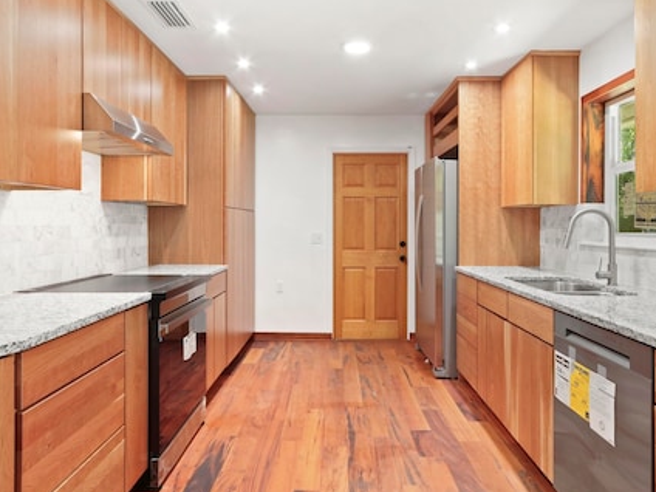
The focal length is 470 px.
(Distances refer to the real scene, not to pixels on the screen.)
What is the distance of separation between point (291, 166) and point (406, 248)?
151 cm

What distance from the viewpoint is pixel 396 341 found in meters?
5.08

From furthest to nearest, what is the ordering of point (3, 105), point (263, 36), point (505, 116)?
point (505, 116) → point (263, 36) → point (3, 105)

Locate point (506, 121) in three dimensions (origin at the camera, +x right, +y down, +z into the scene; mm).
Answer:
(1369, -955, 3541)

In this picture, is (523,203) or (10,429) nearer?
(10,429)

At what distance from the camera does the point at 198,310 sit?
2.86 metres

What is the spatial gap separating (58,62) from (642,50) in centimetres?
243

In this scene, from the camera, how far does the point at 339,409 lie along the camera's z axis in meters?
3.25

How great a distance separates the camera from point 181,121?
145 inches

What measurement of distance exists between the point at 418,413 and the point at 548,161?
1.91 meters

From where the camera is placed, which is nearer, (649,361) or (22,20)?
(649,361)

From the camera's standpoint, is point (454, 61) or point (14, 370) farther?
point (454, 61)

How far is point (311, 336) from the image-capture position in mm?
5105

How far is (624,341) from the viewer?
155 cm

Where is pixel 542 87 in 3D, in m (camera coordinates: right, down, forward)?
(1.48, -1.09, 3.17)

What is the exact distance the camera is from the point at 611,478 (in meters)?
1.62

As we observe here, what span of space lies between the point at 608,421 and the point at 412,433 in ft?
4.61

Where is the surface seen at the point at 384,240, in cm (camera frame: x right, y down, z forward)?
(62, -7, 512)

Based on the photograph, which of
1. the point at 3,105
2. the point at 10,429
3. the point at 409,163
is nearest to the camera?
the point at 10,429

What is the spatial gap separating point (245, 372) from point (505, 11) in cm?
325

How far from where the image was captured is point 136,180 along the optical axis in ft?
10.0

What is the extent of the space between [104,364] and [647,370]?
1896 millimetres

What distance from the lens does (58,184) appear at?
6.68ft
